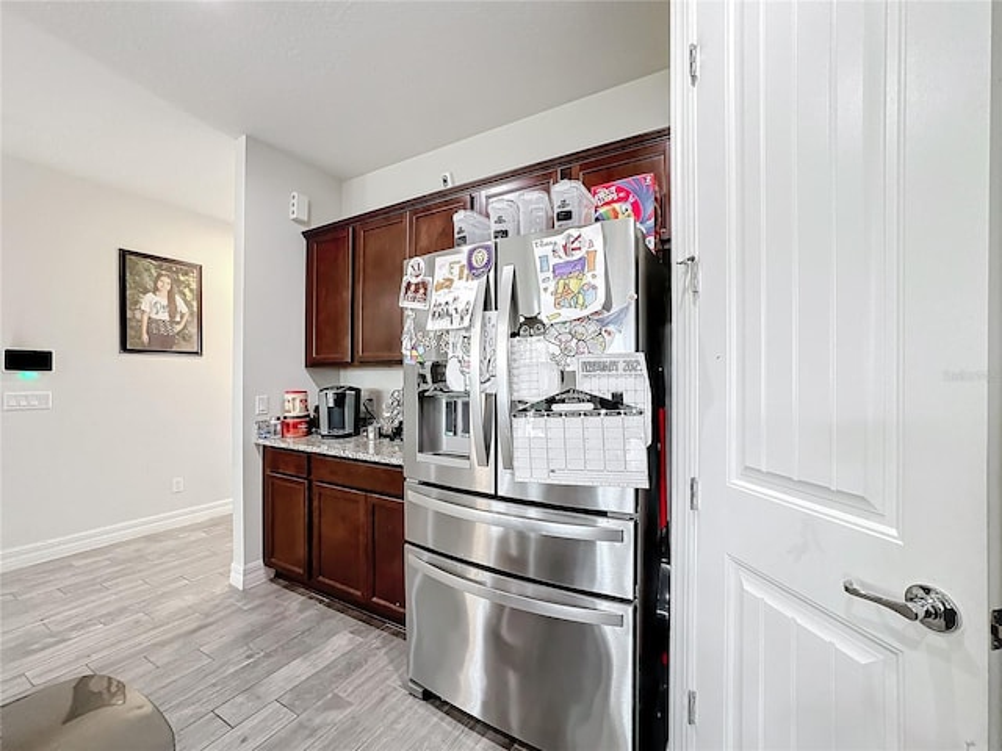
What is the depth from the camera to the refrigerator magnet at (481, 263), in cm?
155.4
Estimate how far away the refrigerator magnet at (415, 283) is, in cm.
171.7
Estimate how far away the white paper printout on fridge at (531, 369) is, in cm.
142.4
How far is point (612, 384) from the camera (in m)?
1.287
